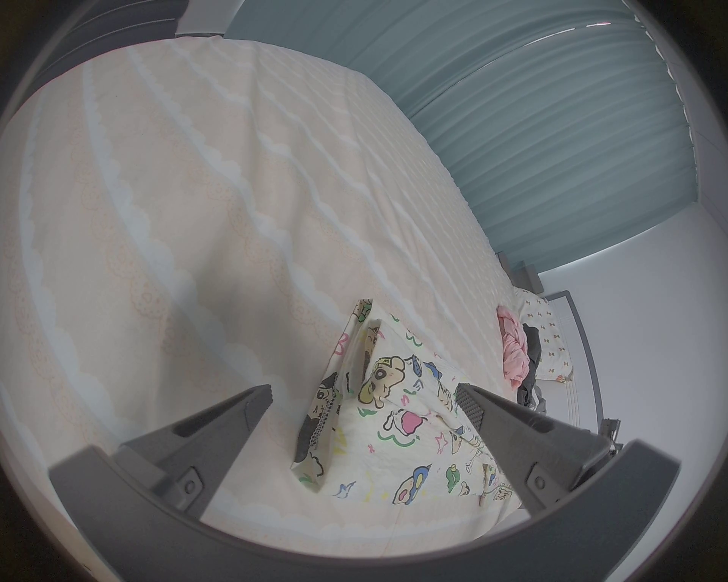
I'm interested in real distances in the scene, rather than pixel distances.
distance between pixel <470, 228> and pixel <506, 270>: 1067 mm
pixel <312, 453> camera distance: 105 mm
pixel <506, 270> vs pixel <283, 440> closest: Pixel <283, 440>
